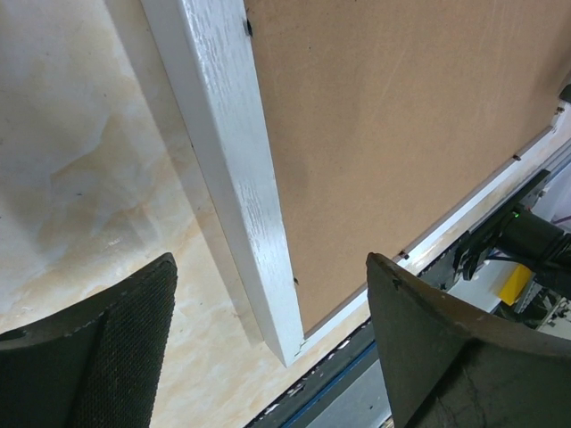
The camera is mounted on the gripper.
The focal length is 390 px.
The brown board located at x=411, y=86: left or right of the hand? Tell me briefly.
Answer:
The brown board? right.
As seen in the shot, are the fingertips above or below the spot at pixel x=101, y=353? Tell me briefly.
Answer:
In the shot, the fingertips are above the spot at pixel x=101, y=353.
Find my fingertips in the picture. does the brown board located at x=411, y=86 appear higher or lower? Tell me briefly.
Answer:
In the picture, the brown board located at x=411, y=86 appears higher than the fingertips.
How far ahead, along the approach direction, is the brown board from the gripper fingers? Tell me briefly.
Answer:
About 8.8 cm along the axis.
